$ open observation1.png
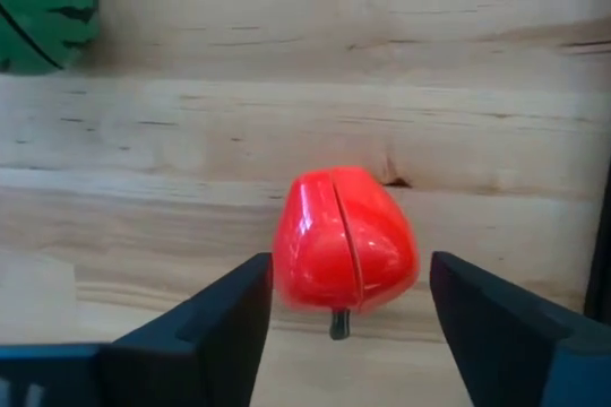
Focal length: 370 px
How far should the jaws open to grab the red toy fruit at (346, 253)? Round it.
5 centimeters

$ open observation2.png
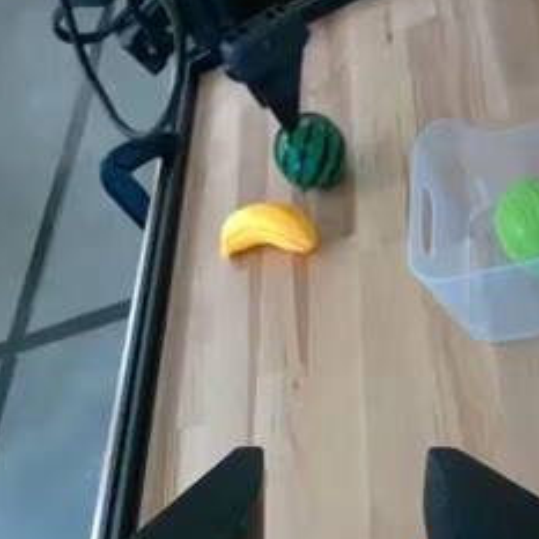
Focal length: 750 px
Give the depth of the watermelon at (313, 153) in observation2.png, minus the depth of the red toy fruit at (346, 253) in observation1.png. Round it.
49 centimeters

